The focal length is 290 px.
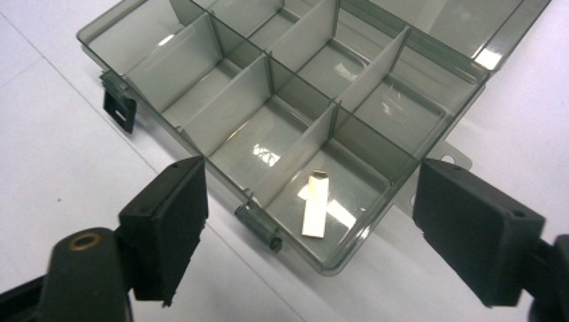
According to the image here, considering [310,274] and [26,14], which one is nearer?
[310,274]

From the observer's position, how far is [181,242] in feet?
0.248

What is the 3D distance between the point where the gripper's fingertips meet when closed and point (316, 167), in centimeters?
6.5

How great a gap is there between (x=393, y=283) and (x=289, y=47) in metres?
0.144

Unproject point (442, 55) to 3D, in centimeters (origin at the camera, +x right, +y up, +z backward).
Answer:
(8.8, 5.8, -16.1)

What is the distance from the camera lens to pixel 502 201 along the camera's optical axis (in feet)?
0.221

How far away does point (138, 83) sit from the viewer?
0.165 meters

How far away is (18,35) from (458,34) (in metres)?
0.335

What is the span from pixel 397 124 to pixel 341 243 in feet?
0.272

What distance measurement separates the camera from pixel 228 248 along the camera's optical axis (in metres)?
0.164

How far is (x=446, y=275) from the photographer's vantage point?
15.3 cm

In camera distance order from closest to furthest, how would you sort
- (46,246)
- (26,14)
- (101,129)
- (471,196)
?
1. (471,196)
2. (46,246)
3. (101,129)
4. (26,14)

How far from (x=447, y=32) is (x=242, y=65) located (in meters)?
0.148

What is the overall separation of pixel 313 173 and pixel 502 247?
0.112 meters

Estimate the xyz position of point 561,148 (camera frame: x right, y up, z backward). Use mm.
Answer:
(166, 7, -173)

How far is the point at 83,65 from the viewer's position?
8.50 inches

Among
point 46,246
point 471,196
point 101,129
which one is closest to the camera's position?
point 471,196

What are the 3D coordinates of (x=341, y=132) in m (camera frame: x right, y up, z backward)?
(0.032, 0.016, -0.165)

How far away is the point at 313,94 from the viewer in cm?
15.5

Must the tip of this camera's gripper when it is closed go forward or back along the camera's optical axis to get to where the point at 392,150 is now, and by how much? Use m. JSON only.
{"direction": "forward", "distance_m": 0.027}

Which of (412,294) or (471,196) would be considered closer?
(471,196)

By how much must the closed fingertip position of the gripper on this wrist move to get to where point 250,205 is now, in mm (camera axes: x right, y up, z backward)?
(-24, -14, -19)

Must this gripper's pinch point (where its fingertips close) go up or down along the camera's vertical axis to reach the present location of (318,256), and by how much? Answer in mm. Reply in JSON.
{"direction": "down", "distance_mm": 46}

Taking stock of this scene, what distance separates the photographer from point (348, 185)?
17.1cm

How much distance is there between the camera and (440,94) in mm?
189

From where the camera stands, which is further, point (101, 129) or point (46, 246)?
point (101, 129)

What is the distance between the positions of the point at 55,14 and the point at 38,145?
11.9 cm
